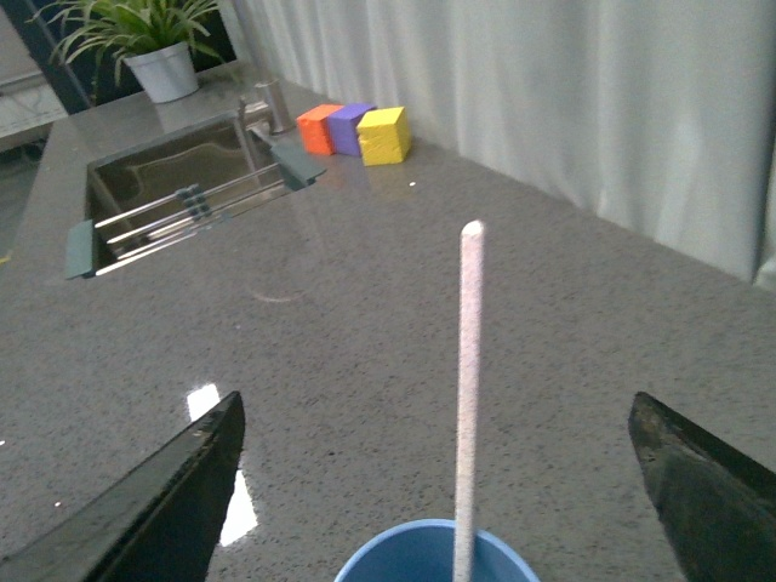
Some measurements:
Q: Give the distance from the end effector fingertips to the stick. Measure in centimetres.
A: 5.6 cm
